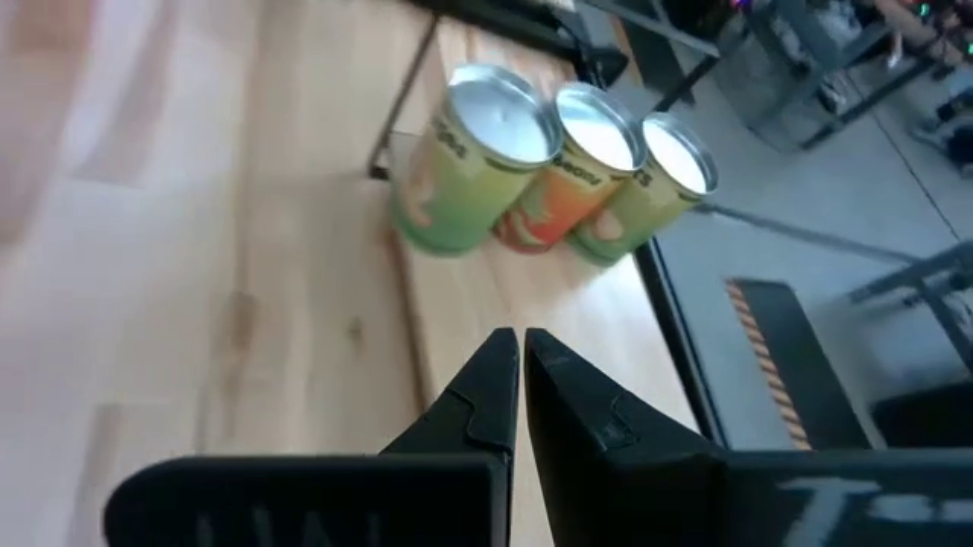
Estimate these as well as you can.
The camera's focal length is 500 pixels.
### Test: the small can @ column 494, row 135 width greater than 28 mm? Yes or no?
yes

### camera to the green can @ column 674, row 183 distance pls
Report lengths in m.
about 0.308 m

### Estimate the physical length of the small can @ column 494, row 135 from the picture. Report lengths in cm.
about 11.4 cm

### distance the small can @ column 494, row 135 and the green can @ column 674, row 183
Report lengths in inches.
about 5.1 in

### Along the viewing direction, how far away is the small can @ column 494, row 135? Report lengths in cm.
about 24.5 cm

